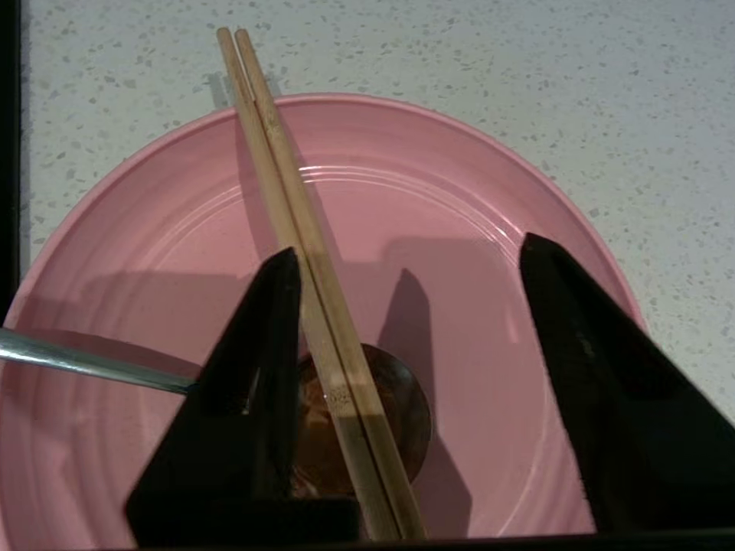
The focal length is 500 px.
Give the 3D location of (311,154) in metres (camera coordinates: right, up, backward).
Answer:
(-0.021, 0.046, -0.192)

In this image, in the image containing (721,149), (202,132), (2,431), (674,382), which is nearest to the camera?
(674,382)

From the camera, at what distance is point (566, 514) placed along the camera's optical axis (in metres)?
0.162

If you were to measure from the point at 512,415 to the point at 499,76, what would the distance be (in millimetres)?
159

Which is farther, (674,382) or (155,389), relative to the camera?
(155,389)

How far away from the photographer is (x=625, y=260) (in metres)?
0.215

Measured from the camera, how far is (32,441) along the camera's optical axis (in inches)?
5.32

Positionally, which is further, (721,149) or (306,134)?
(721,149)

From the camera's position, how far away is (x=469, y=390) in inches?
7.05

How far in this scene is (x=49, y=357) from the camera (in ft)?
0.435

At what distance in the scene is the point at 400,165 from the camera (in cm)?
19.8

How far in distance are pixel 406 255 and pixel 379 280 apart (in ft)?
0.049

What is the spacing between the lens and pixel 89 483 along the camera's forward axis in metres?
0.142

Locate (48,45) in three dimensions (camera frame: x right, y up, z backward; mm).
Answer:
(-129, 93, -203)

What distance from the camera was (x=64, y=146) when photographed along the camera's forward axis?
0.617 ft

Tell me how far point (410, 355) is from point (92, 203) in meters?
0.115

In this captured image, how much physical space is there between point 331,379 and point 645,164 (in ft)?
0.631
